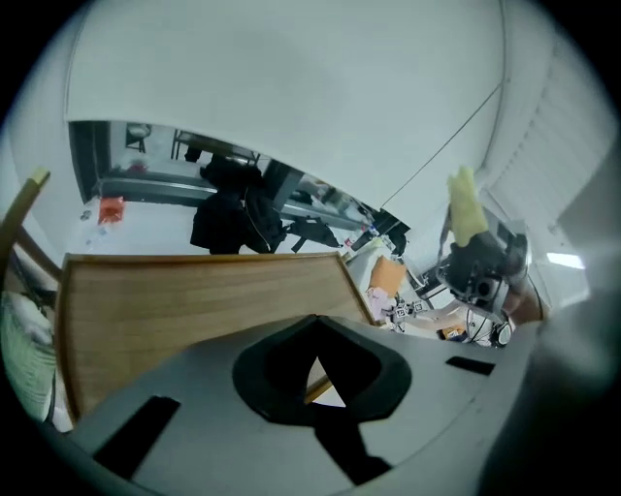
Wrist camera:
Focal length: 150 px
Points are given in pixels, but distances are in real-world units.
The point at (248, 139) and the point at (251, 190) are 25.1 cm apart.
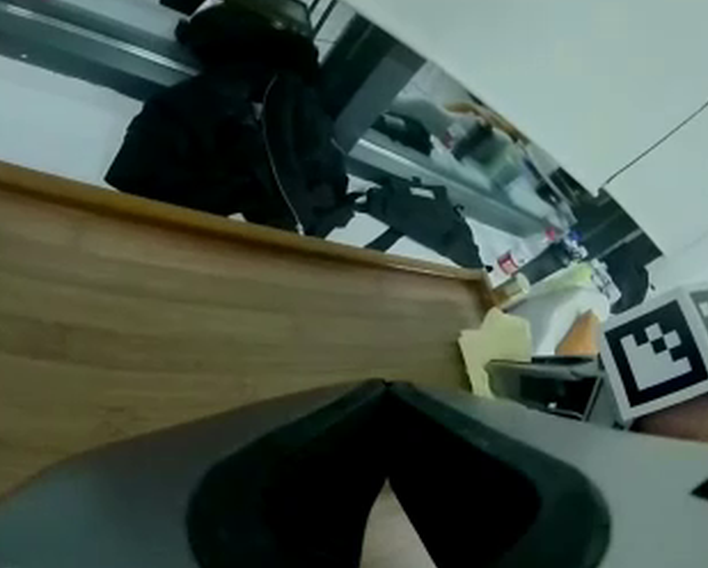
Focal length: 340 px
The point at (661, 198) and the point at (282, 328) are 158.6 cm apart.
